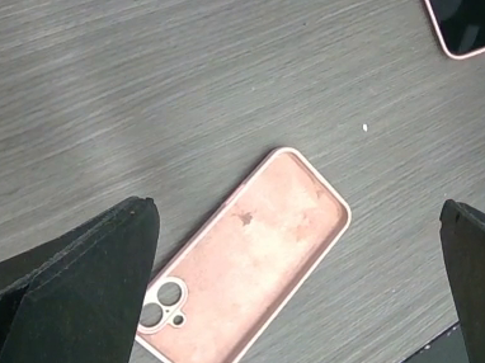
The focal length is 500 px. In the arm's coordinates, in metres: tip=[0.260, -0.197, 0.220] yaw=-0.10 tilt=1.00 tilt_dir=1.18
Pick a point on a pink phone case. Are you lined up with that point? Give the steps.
Pink phone case: at (222, 290)
Spot straight below the gripper: (180, 194)
Offset right in the image ≈ 0.030 m
Offset up in the image ≈ -0.066 m
Image right, in the arm's axes = (cos(yaw), sin(yaw)) = (cos(-0.10), sin(-0.10)) = (0.995, -0.100)
Image up, in the arm's axes = (-sin(yaw), cos(yaw)) = (0.100, 0.995)
Move = offset right × image right + offset up × image up = 0.030 × (0.995, -0.100) + (-0.066) × (0.100, 0.995) = (0.023, -0.069) m
New position = tip + move = (0.260, -0.197) + (0.023, -0.069) = (0.283, -0.266) m
Length of the move = √(0.023² + (-0.069)²) = 0.073 m
Lined up (within 0.02 m)? 0.073 ≥ 0.02, so no
